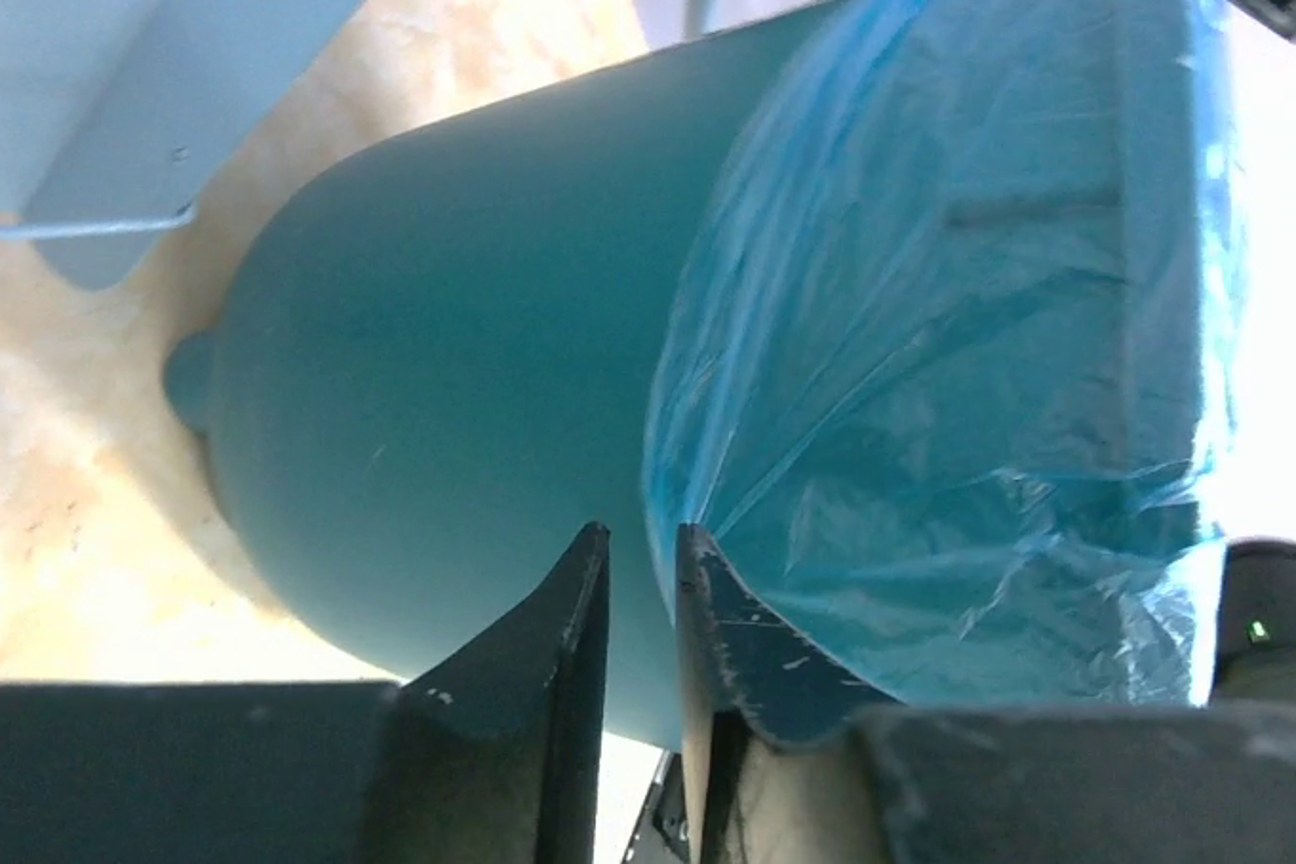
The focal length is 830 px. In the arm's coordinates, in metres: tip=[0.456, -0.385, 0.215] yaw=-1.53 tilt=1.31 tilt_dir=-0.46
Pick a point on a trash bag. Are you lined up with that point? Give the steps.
Trash bag: pixel (941, 419)
Going straight down, the gripper lands at: (643, 544)
Gap right in the picture ~ 0.001 m
Gap up in the picture ~ 0.019 m
Picture right, in the arm's axes = (cos(yaw), sin(yaw)) = (cos(-1.53), sin(-1.53)) = (0.041, -0.999)
Picture up, in the arm's axes = (-sin(yaw), cos(yaw)) = (0.999, 0.041)
Move = gap right * picture right + gap up * picture up = 0.001 * (0.041, -0.999) + 0.019 * (0.999, 0.041) = (0.019, 0.000) m
Target = tip + move = (0.456, -0.385) + (0.019, 0.000) = (0.475, -0.385) m
Distance to move = sqrt(0.019**2 + 0.000**2) = 0.019 m
Lined up (within 0.02 m)? 0.019 < 0.02, so yes
